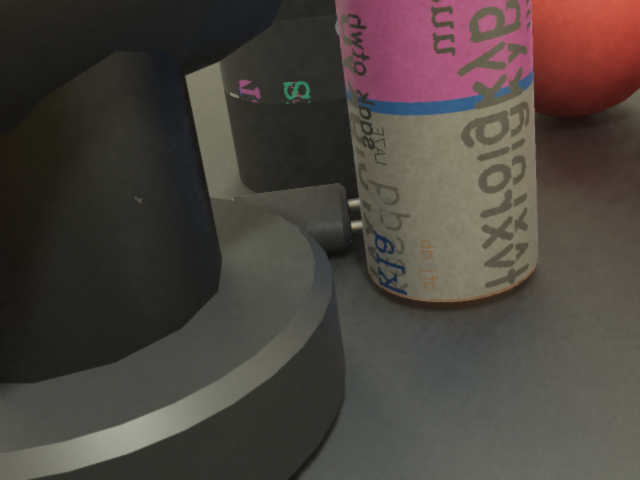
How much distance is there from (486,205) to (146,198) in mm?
101

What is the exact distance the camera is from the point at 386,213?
0.829ft

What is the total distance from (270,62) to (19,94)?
175 millimetres

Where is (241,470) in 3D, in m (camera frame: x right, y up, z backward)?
(-0.016, -0.048, -0.185)

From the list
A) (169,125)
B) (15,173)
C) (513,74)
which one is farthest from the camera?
(513,74)

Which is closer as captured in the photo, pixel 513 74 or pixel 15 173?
pixel 15 173

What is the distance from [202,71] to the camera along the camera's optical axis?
557 millimetres

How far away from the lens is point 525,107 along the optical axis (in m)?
0.242

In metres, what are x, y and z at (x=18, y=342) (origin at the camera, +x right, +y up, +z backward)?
(-0.063, -0.021, -0.184)

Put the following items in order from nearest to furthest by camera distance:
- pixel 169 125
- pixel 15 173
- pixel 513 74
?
pixel 15 173 → pixel 169 125 → pixel 513 74

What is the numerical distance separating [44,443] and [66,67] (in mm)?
71

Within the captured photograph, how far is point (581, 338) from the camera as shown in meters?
0.238

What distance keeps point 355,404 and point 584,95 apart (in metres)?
0.200

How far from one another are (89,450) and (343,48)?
0.130 m

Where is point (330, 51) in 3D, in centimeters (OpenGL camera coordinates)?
(0.4, 6.8, -31.9)

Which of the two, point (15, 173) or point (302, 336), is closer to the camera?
point (15, 173)

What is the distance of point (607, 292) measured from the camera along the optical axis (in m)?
0.257

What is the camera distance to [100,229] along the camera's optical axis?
7.12 inches

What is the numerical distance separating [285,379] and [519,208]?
96 mm

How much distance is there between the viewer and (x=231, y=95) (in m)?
0.350

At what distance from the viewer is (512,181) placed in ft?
0.806

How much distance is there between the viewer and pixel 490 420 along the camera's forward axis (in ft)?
0.696
